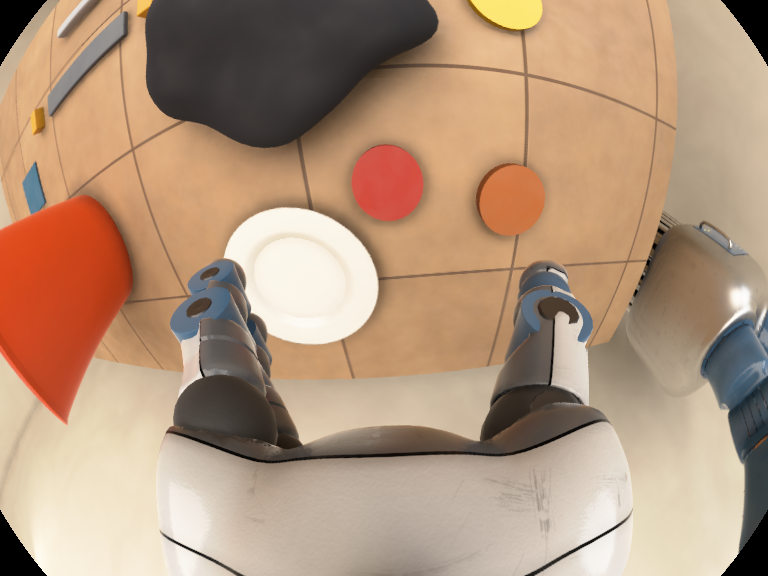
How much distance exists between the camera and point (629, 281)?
0.366m

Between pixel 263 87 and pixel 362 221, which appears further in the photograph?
pixel 362 221

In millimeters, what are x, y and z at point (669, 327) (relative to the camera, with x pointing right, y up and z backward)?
(591, -82, -320)

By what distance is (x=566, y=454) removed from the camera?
0.099 ft

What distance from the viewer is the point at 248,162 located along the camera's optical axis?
10.29 inches

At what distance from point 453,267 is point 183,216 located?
15.18 inches

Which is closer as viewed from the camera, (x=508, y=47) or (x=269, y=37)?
(x=269, y=37)

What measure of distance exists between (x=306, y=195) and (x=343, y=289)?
13.5 centimetres

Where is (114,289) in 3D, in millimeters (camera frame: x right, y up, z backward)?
(-447, -2, -282)

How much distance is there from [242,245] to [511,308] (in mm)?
404

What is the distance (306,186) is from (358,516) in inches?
12.19

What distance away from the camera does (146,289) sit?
0.362 m

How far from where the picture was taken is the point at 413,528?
21 millimetres

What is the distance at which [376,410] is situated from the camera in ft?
2.142

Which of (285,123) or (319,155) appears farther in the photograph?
(319,155)

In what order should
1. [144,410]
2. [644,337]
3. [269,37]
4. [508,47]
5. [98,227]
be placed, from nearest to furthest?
1. [269,37]
2. [508,47]
3. [98,227]
4. [644,337]
5. [144,410]

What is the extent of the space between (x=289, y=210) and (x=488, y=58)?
0.284m

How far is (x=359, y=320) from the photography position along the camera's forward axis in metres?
0.378

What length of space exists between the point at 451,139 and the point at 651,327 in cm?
58.9

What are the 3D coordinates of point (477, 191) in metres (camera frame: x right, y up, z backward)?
(0.110, 0.113, -0.287)

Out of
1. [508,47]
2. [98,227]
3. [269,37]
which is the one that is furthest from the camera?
[98,227]

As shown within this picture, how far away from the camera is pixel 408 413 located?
63.7 cm

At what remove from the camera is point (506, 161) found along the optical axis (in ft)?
0.872
